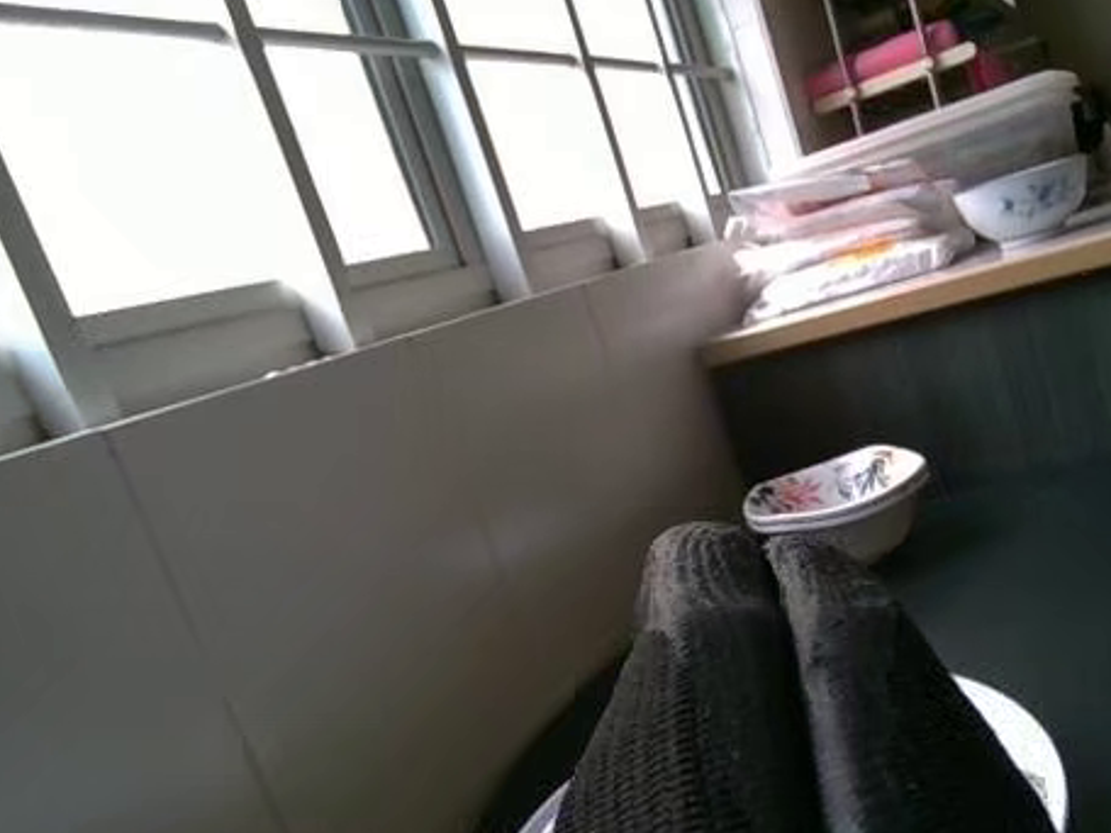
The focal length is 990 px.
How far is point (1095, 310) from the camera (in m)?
0.750
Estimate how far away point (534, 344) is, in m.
0.681
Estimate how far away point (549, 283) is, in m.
0.854
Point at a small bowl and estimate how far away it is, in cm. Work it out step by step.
Position in the image: (1014, 210)
Edges: (970, 225), (1086, 186)
Size in pixels = √((1086 - 970)² + (225 - 186)²) = 122 px
Real size ≈ 9.5 cm
Depth = focal length · real size / size in pixels = 990 · 9.5 / 122 = 77.1 cm
